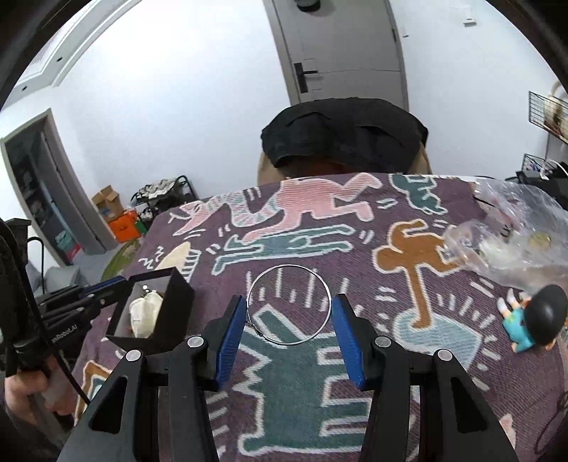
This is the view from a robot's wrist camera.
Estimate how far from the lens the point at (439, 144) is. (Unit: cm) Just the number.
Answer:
98.2
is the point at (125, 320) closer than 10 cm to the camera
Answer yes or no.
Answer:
No
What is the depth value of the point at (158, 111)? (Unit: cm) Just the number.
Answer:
132.2
